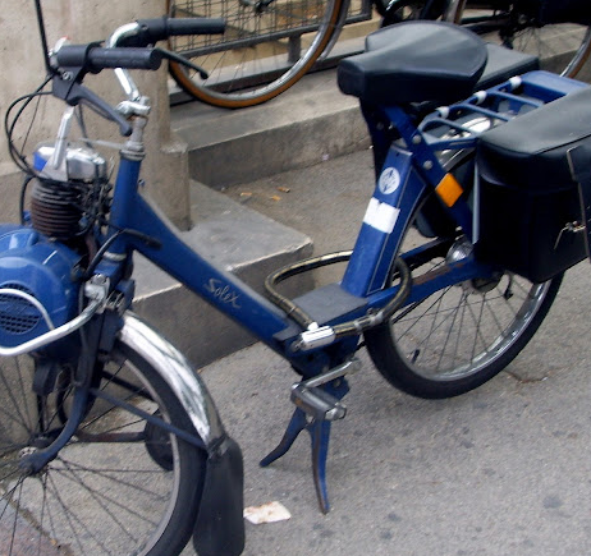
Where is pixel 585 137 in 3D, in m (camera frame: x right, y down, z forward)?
(0.77, -0.37, 2.87)

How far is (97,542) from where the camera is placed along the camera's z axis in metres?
2.97

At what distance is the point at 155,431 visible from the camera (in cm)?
274

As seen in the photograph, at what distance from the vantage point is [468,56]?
9.78 ft

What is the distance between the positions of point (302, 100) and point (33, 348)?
301 centimetres

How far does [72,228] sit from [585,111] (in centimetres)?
145

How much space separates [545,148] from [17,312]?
1.39m

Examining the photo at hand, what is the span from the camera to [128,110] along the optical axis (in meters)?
2.33

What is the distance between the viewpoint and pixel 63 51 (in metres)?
2.35

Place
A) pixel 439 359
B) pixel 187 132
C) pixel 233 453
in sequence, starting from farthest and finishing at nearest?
1. pixel 187 132
2. pixel 439 359
3. pixel 233 453

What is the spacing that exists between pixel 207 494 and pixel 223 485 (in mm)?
47

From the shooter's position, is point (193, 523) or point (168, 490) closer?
point (193, 523)

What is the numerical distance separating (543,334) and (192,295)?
1278 millimetres

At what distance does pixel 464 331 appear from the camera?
12.6ft

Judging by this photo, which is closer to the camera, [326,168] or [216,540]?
[216,540]

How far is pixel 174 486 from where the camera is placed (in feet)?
8.57

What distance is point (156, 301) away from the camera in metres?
3.49

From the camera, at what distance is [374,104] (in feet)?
9.44

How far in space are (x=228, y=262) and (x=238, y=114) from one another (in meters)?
1.42

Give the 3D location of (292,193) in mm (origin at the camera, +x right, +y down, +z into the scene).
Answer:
(-14, -378, 4842)

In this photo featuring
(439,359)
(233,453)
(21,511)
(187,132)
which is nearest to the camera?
(233,453)

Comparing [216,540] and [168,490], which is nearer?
[216,540]

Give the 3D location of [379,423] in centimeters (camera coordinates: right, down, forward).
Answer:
(27, 46, 346)
